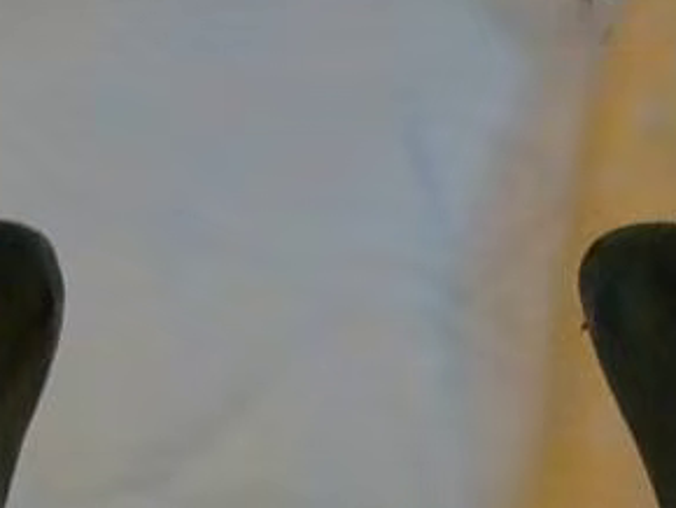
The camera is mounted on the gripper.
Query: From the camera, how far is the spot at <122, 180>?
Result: Approximately 38.6 cm.
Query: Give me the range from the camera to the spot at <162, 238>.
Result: Approximately 35.5 cm.
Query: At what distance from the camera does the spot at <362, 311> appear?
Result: Approximately 31.4 cm.
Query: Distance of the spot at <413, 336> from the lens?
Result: Approximately 30.4 cm.
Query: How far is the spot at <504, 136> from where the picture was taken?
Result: Approximately 37.3 cm.
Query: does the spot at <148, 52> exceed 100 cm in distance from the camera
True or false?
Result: False.
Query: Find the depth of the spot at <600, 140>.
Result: Approximately 28.9 cm.
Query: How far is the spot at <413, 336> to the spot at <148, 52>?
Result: Approximately 23.7 cm.
